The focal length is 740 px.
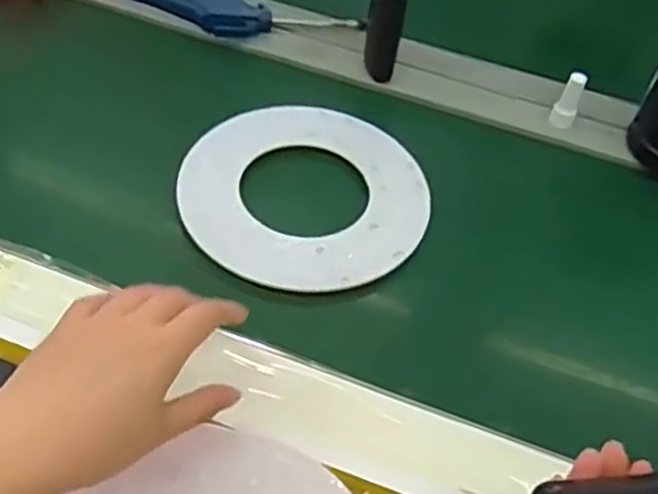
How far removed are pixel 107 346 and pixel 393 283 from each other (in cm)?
25.4

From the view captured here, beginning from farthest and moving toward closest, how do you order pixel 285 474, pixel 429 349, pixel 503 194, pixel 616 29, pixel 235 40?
pixel 616 29 → pixel 235 40 → pixel 503 194 → pixel 429 349 → pixel 285 474

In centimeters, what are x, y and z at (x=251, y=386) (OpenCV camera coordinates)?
(-5.0, 9.0, 47.9)

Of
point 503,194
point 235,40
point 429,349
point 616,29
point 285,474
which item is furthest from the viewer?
point 616,29

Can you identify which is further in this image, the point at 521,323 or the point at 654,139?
the point at 654,139

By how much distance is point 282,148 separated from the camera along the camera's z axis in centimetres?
60.7

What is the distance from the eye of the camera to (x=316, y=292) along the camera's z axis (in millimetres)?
529

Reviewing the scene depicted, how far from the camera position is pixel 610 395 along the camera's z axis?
52.4cm

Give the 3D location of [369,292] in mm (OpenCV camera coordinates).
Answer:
(30, 34, 554)

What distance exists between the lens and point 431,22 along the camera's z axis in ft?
3.835

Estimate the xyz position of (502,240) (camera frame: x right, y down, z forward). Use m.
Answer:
(0.134, -0.005, 0.583)

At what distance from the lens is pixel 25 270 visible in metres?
0.510

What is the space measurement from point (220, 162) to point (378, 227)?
0.446 feet

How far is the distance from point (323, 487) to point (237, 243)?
0.200 meters

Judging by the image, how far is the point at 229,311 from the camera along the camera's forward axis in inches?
16.06

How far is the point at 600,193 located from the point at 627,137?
0.264ft

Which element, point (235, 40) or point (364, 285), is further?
point (235, 40)

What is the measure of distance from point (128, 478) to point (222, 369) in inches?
3.76

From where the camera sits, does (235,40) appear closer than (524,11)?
Yes

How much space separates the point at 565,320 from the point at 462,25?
0.733 metres

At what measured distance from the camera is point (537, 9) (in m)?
1.133

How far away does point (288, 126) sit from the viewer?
61.5cm

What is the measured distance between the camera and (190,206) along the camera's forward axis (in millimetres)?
562
